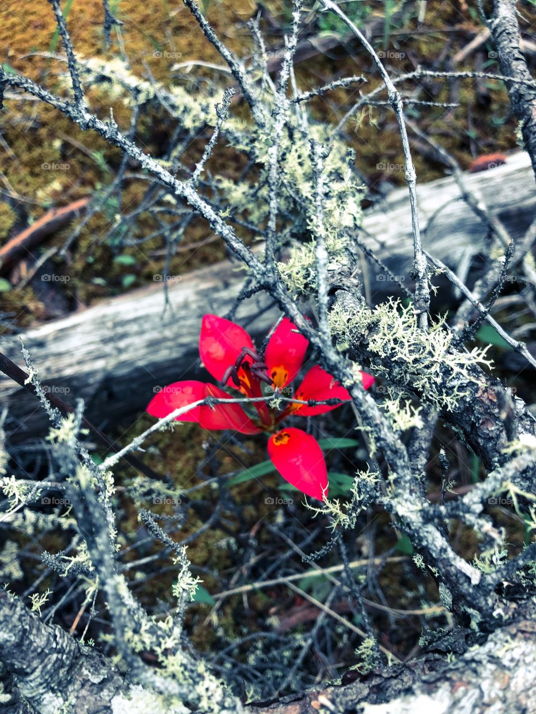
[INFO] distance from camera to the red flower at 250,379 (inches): 11.0
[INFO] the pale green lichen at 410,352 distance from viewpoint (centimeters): 21.8
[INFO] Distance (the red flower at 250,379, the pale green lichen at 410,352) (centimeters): 8.0
